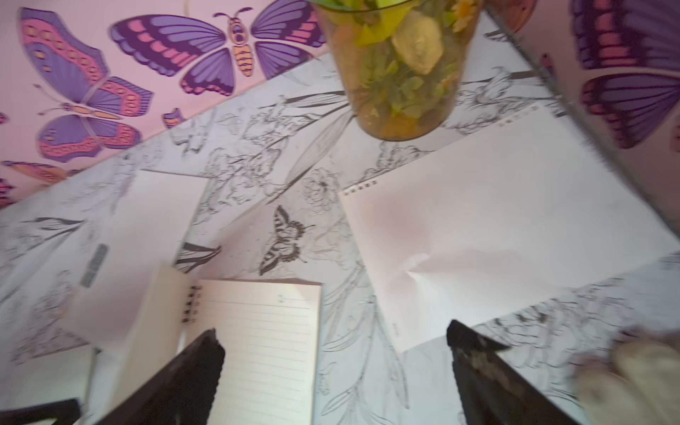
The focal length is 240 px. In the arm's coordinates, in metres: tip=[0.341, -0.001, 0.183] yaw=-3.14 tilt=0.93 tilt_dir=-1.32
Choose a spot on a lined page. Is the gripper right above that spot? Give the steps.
Lined page: pixel (263, 317)
Where the gripper would land: (388, 333)
Gap right in the picture ≈ -0.150 m
Gap up in the picture ≈ 0.014 m
Picture right, in the arm's axes = (cos(yaw), sin(yaw)) = (cos(-3.14), sin(-3.14)) = (-1.000, -0.002)
Picture up, in the arm's axes = (-sin(yaw), cos(yaw)) = (0.002, -1.000)
Move = gap right * picture right + gap up * picture up = -0.150 * (-1.000, -0.002) + 0.014 * (0.002, -1.000) = (0.150, -0.014) m
Goal = tip + move = (0.341, -0.001) + (0.150, -0.014) = (0.491, -0.015) m
Distance to move = sqrt(0.150^2 + (-0.014)^2) = 0.151 m
Lined up (within 0.02 m)? 0.151 >= 0.02, so no
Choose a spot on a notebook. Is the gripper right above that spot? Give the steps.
Notebook: pixel (506, 220)
Where the gripper would land: (388, 333)
Gap right in the picture ≈ 0.130 m
Gap up in the picture ≈ 0.101 m
Picture right, in the arm's axes = (cos(yaw), sin(yaw)) = (cos(-3.14), sin(-3.14)) = (-1.000, -0.002)
Picture up, in the arm's axes = (-sin(yaw), cos(yaw)) = (0.002, -1.000)
Move = gap right * picture right + gap up * picture up = 0.130 * (-1.000, -0.002) + 0.101 * (0.002, -1.000) = (-0.130, -0.101) m
Goal = tip + move = (0.341, -0.001) + (-0.130, -0.101) = (0.211, -0.102) m
Distance to move = sqrt((-0.130)^2 + (-0.101)^2) = 0.165 m
Lined up (within 0.02 m)? 0.165 >= 0.02, so no
